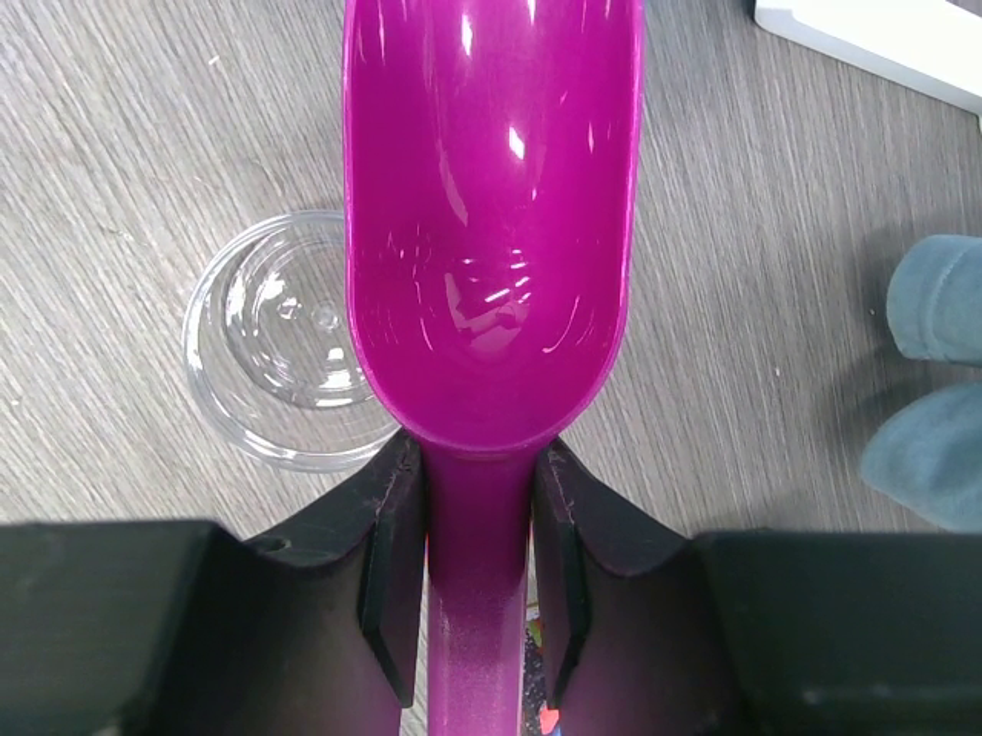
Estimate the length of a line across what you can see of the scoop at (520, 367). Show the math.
Actual span ≈ 4.9 cm
Endpoints: (362, 367), (609, 367)
Apparent span = 609 - 362 = 247 px
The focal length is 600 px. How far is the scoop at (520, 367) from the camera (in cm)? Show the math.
Distance from the camera = focal length * actual span / apparent span = 600 * 4.9 / 247 = 11.9 cm
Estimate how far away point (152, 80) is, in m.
0.21
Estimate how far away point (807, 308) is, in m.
0.31
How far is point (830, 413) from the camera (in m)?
0.33
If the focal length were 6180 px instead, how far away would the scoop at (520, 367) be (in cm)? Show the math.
Distance from the camera = focal length * actual span / apparent span = 6180 * 4.9 / 247 = 122.6 cm
